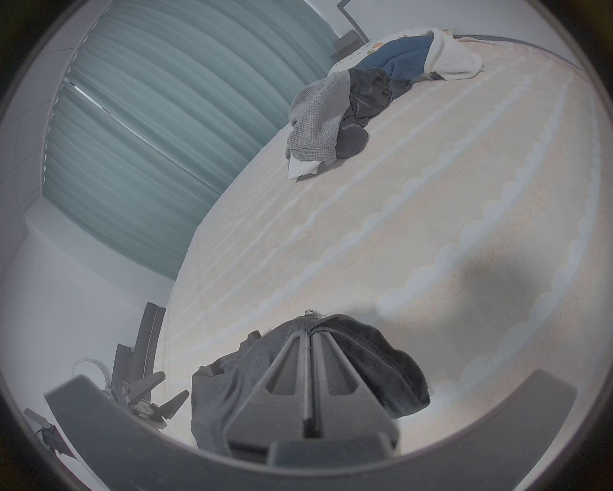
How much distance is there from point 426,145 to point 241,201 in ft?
1.883

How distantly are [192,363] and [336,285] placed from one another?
391 millimetres

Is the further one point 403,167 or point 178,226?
point 178,226

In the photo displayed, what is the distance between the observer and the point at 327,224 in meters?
0.208

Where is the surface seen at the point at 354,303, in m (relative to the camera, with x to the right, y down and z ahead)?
(0.042, 0.050, 0.137)

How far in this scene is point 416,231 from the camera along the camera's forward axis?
0.128 metres

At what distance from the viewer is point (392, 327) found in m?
0.108

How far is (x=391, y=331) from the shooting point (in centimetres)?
10.6

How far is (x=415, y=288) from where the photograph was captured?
110mm

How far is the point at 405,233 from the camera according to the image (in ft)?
0.441

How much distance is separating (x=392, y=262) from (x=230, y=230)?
0.466 m

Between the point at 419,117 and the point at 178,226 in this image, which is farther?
the point at 178,226

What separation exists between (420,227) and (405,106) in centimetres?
27.1

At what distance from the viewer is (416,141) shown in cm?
16.9

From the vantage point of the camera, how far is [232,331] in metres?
0.234

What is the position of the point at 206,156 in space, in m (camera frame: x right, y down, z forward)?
(-0.859, -0.769, 1.181)

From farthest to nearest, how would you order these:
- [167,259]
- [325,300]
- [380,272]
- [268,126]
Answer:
[167,259] → [268,126] → [325,300] → [380,272]

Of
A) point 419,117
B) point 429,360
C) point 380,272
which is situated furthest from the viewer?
point 419,117

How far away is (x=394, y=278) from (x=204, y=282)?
0.493 metres

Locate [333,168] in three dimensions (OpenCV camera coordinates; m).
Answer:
(0.046, -0.132, 0.264)

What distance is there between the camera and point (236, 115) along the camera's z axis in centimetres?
103.4

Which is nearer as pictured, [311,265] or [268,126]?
[311,265]

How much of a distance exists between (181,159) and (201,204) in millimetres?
483
